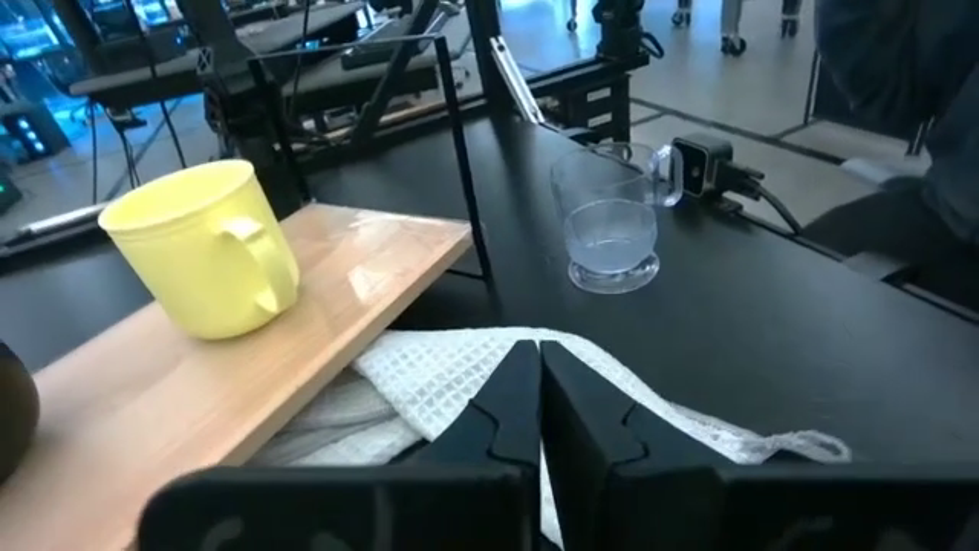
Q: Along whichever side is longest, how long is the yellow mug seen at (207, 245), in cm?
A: Probably 11.1 cm.
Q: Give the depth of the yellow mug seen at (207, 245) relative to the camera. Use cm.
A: 26.8 cm from the camera.
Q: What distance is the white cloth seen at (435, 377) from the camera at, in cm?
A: Roughly 28.2 cm.
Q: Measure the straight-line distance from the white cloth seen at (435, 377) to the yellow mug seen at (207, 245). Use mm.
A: My estimate is 144 mm.
